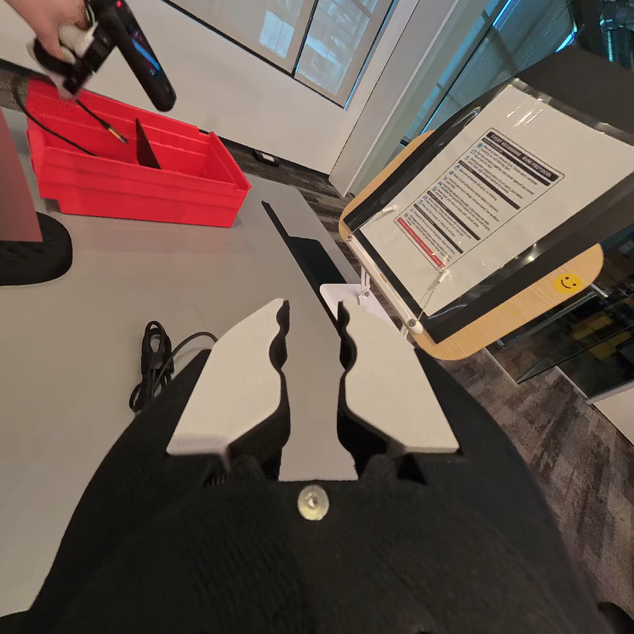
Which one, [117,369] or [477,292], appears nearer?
[117,369]

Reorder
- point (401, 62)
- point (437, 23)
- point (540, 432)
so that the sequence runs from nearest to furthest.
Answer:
point (540, 432)
point (437, 23)
point (401, 62)

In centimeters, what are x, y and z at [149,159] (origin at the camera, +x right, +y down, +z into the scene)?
(-30.9, -29.0, 49.1)

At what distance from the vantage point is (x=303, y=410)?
1.238ft

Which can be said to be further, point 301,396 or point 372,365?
point 301,396

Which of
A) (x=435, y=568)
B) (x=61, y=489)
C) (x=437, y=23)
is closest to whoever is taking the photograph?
(x=435, y=568)

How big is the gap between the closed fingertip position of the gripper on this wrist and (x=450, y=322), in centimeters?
30.5

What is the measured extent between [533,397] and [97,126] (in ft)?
10.253

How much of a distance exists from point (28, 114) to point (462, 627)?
2.250 feet

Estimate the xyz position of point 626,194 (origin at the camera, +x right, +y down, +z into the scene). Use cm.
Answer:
(33.9, -13.4, 29.2)

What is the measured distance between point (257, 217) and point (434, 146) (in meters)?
0.401

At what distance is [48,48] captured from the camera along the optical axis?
341mm

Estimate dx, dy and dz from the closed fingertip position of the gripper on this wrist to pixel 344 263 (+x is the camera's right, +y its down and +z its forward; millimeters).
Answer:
(76, -138, 566)

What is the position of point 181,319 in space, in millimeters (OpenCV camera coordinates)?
(-192, 3, 378)

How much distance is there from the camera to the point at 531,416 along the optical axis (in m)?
2.108

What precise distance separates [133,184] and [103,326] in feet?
0.745

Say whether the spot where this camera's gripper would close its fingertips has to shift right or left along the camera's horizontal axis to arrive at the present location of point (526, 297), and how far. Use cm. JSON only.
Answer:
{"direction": "right", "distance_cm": 26.7}

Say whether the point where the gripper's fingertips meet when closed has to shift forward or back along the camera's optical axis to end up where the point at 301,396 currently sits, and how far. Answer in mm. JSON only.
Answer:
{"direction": "forward", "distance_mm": 245}

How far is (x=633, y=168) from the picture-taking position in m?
0.290

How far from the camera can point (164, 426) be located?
68 millimetres

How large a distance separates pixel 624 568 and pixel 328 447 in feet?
7.958

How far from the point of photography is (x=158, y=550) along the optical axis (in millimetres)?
44

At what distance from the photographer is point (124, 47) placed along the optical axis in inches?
13.53

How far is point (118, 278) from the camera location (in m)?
0.370

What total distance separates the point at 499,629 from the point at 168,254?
50.9 cm

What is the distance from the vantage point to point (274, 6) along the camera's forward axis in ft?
7.053

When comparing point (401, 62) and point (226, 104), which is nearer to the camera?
point (226, 104)
